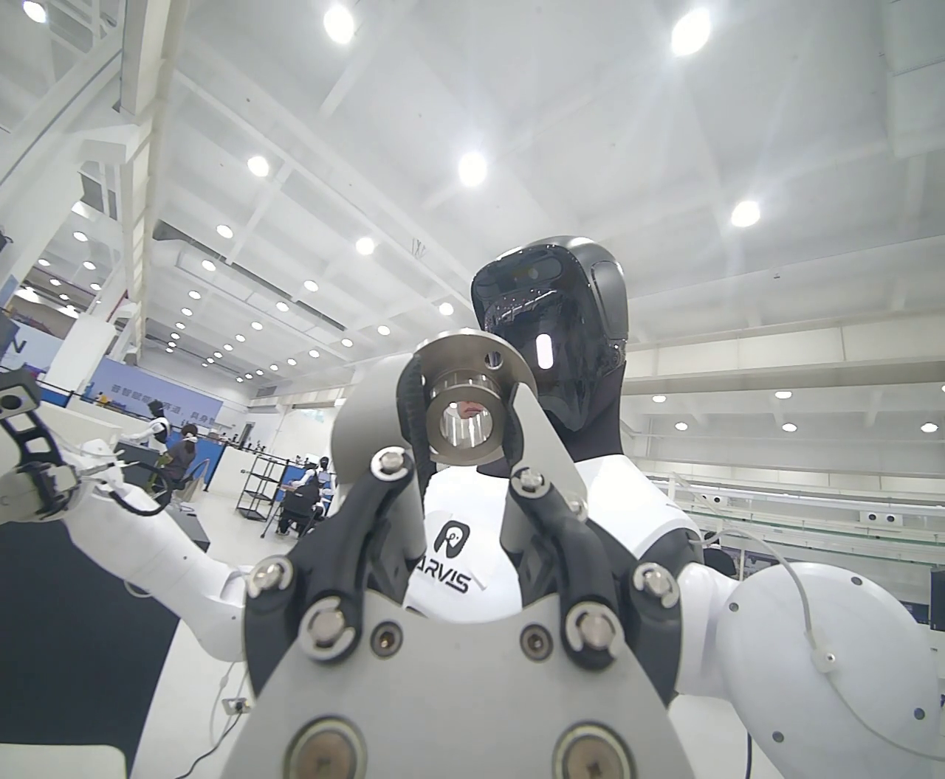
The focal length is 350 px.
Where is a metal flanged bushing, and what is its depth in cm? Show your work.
Location: (467, 366)
Edge pixels: (469, 329), (488, 461)
Apparent size = √((488 − 469)² + (461 − 329)²) = 133 px
Physical size ≈ 5.2 cm
Distance from the camera = focal length × physical size / apparent size = 350 × 5.2 / 133 = 13.7 cm
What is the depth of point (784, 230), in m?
3.711
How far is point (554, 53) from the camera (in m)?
3.057
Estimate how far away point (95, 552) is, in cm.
40.7
